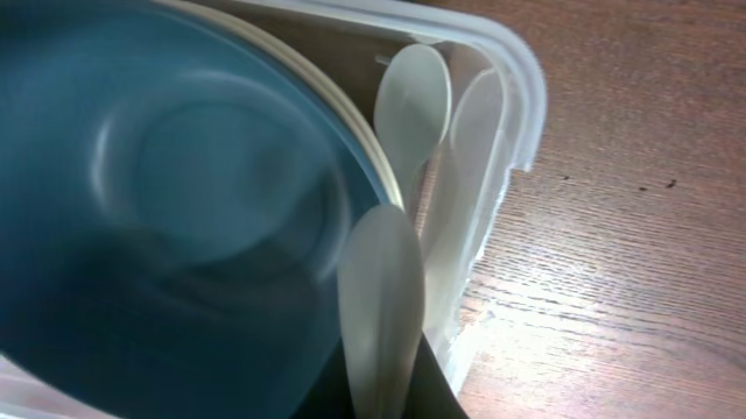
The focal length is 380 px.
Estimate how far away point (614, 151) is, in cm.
18.0
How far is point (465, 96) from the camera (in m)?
0.176
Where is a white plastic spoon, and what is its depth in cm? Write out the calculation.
Pixel: (413, 99)
Opposite edges: (374, 117), (447, 129)
Size in the image = sqrt((447 - 374)**2 + (129 - 117)**2) = 74 px
Physical size ~ 3.3 cm
Distance = focal length * physical size / size in the image = 380 * 3.3 / 74 = 16.9 cm
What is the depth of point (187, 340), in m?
0.190
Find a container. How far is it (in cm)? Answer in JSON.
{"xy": [347, 34], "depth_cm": 17.0}
